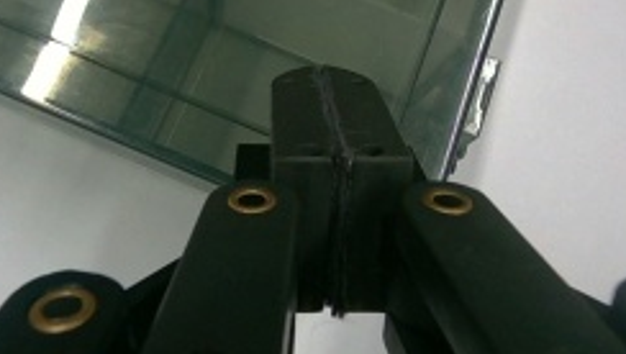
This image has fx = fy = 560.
With pixel column 214, row 198 set to zero depth, pixel column 239, row 152 sits at 21 millimeters.
From the lens, pixel column 337, row 147 is about 88 millimeters away.
The distance of pixel column 214, row 198 from pixel column 411, row 229 is about 28 millimeters.
From the viewpoint of this photo, pixel column 70, row 124 is 147 millimeters away.
